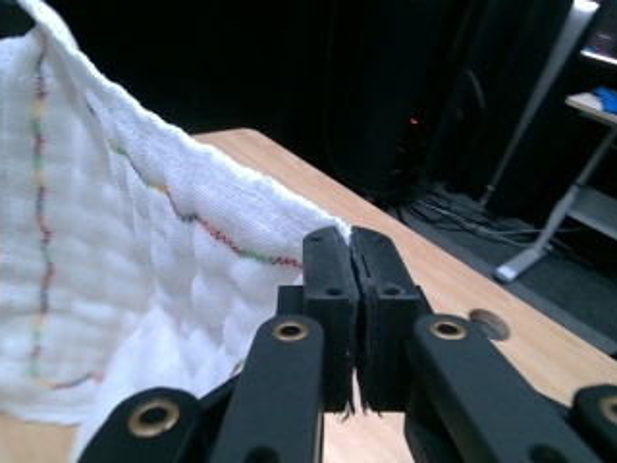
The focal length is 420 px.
Input: What distance is the surface at 423,27 from the camera at? Round it. Tell me briefly.
Output: Around 5ft.
Input: Who is nearer to the camera, the surface at 469,242 or the surface at 336,286? Tell me briefly.
Output: Looks like the surface at 336,286.
Input: Distance from camera: which is greater, the surface at 563,147 or the surface at 43,182? Answer in a sentence.
Output: The more distant is the surface at 563,147.
Input: I'm wondering how far the surface at 413,180 is from the surface at 336,286. Round it. Tell me briefly.
Output: 7ft or so.
Input: distance from camera to the surface at 413,180? Round it. Tell me briefly.
Output: Approximately 7ft.
